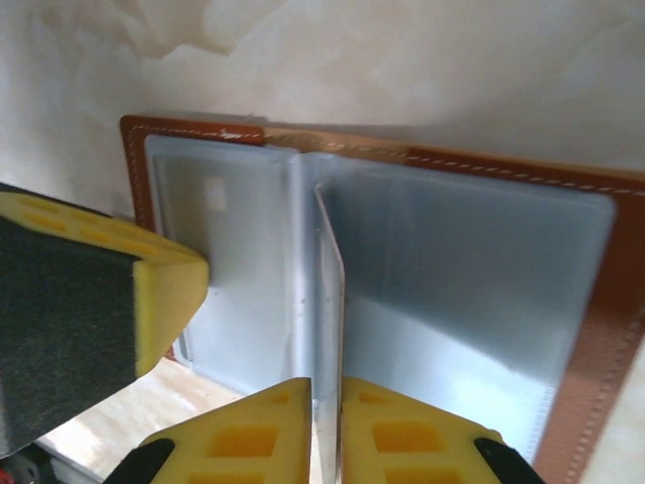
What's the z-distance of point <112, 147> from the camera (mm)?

148 millimetres

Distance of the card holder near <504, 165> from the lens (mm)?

94 millimetres

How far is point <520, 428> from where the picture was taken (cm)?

11.8 centimetres

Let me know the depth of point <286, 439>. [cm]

6.4 centimetres

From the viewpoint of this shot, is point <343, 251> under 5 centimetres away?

no

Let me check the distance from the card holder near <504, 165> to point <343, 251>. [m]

0.049 metres

